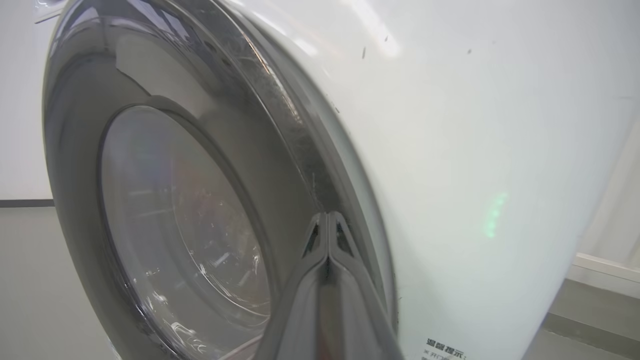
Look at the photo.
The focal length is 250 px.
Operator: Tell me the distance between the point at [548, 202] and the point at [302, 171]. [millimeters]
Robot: roughly 100 millimeters
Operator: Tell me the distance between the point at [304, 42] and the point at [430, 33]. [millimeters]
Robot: roughly 62 millimeters
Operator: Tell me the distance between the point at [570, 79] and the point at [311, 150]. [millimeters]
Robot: roughly 98 millimeters
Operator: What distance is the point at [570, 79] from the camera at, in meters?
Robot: roughly 0.083 meters
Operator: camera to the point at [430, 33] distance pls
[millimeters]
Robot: roughly 101 millimeters
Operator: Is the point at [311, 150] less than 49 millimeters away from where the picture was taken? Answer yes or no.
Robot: no
